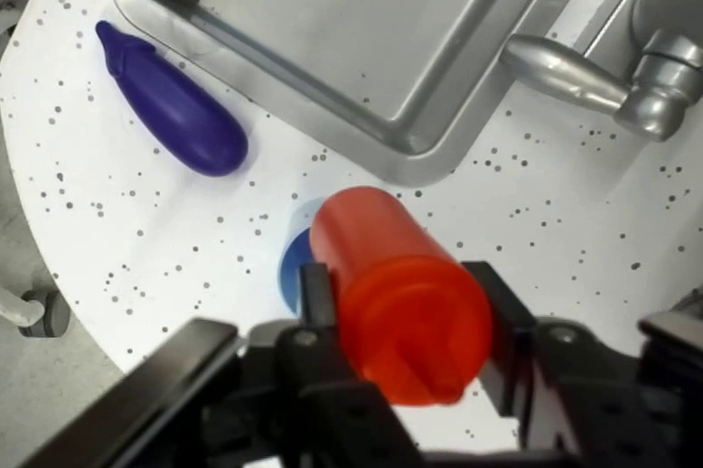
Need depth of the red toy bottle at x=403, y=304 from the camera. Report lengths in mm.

140 millimetres

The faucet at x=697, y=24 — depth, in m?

0.242 metres

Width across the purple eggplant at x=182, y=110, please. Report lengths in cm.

2.8 centimetres

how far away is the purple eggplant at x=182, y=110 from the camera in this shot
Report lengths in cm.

28.5 centimetres

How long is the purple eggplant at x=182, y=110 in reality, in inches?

3.1 inches

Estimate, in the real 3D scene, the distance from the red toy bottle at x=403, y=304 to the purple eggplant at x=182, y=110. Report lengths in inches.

6.9 inches

